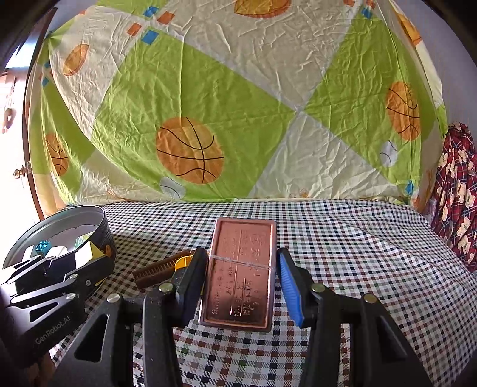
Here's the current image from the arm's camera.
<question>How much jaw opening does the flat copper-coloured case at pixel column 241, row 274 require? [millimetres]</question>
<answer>approximately 41 millimetres</answer>
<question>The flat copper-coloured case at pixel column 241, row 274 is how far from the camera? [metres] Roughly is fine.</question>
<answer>approximately 0.10 metres</answer>
